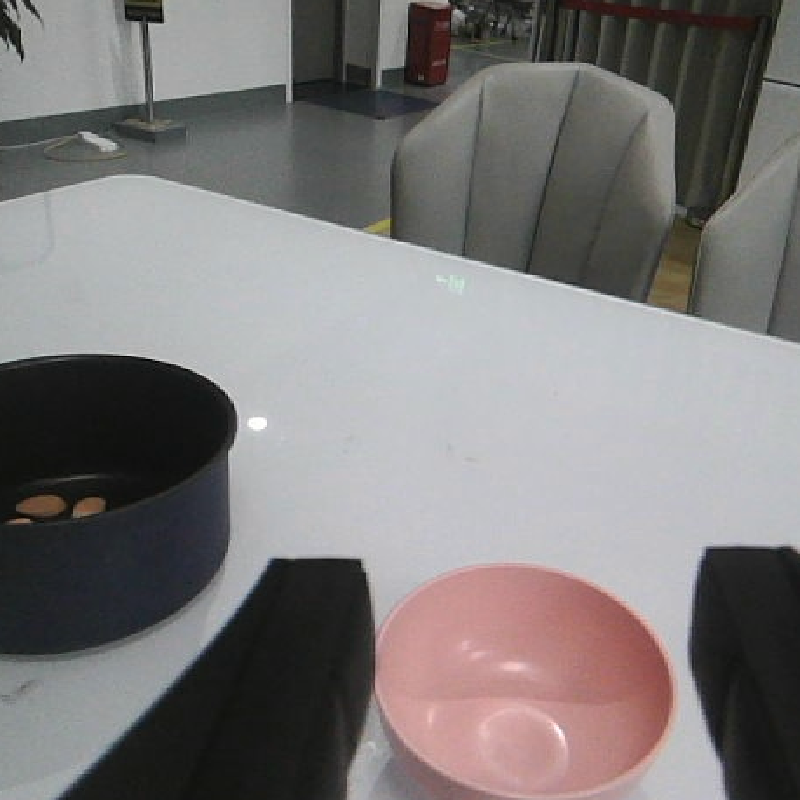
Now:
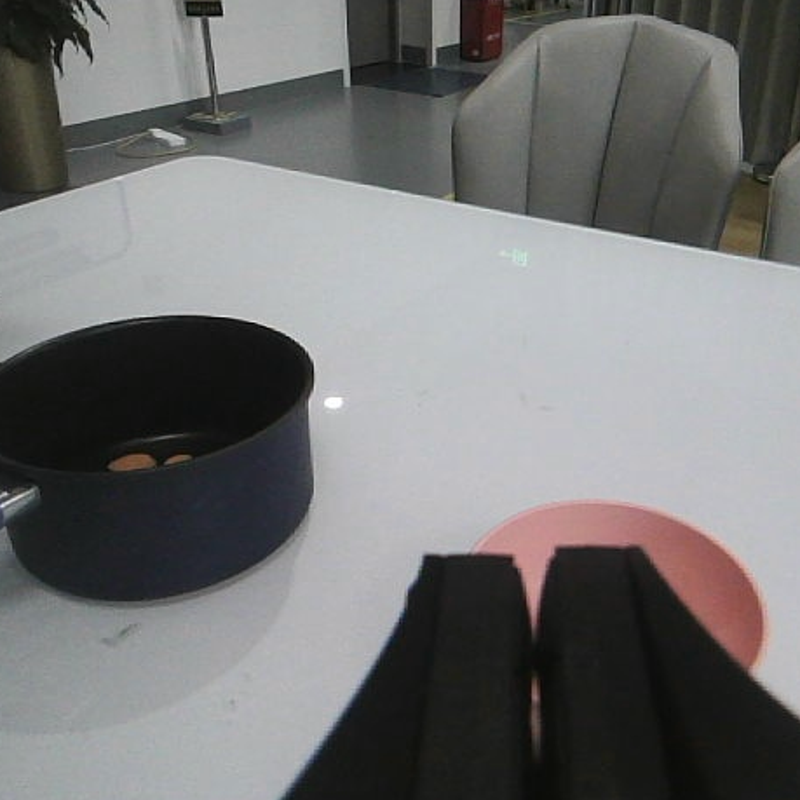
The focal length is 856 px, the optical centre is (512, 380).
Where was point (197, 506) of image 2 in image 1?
[107, 561]
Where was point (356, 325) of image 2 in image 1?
[284, 363]
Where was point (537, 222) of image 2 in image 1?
[472, 264]
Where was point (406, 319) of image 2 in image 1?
[336, 360]
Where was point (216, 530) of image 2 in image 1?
[126, 585]
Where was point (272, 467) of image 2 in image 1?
[188, 521]
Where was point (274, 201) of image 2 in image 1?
[206, 227]
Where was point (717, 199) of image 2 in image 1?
[649, 249]
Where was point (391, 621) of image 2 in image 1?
hidden
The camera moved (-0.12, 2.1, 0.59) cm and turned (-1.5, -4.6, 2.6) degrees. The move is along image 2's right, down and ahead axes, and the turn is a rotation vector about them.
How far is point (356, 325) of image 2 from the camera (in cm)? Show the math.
In image 1: (284, 363)
Lens distortion: small
With the camera's turn undone = (284, 363) rotated by (1.5, 4.6, -2.6) degrees = (355, 350)
Parallax in y = 350 − 325 = 25 px
Pixels from centre = 350 − 380 = -30 px
Depth = (focal length × move down − pixels from centre × move ahead) / parallax = (856 × 2.1 − (-30) × 0.59) / 25 = (1797.6 − (-17.7)) / 25 = 1815.3 / 25 = 72.6 cm
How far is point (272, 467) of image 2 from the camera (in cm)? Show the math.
In image 1: (188, 521)
Lens distortion: small
With the camera's turn undone = (188, 521) rotated by (1.5, 4.6, -2.6) degrees = (271, 507)
Parallax in y = 507 − 467 = 40 px
Pixels from centre = 507 − 380 = 127 px
Depth = (focal length × move down − pixels from centre × move ahead) / parallax = (856 × 2.1 − 127 × 0.59) / 40 = (1797.6 − 74.93) / 40 = 1722.67 / 40 = 43.1 cm
